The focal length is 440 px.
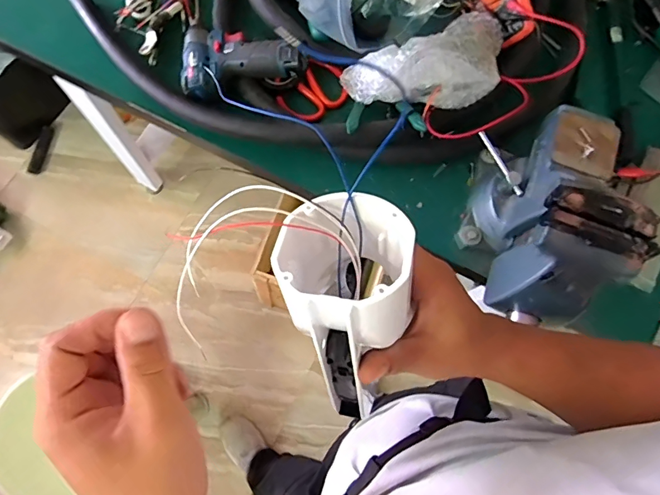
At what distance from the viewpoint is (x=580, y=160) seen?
56.7 centimetres

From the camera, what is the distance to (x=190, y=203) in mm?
1484

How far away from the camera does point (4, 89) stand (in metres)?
1.349

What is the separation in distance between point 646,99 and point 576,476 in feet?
2.342

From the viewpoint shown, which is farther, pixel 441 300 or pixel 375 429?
pixel 375 429

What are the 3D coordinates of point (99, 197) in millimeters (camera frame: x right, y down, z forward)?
(-833, -180, 1537)

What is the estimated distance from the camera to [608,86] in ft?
2.432

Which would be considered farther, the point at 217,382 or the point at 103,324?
the point at 217,382

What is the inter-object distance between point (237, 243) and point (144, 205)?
348 millimetres

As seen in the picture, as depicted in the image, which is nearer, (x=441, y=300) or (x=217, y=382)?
(x=441, y=300)

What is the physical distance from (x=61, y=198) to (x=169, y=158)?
0.439m

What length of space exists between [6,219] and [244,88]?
1200mm

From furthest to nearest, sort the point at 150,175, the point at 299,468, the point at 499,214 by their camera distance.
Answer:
1. the point at 150,175
2. the point at 299,468
3. the point at 499,214

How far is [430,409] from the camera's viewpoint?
1.490ft

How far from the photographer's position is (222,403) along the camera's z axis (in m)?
1.329

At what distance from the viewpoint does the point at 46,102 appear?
4.901 ft

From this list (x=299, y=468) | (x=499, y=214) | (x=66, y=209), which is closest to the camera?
(x=499, y=214)

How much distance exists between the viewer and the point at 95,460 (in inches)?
7.60

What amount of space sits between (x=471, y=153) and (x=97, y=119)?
2.937ft

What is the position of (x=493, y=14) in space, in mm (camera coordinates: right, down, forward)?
(251, -361, 711)

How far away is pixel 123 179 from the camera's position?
1567 mm

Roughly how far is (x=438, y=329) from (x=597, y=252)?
26.0 centimetres

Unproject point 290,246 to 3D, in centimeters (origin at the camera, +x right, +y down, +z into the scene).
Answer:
(-2.7, 0.0, 28.7)
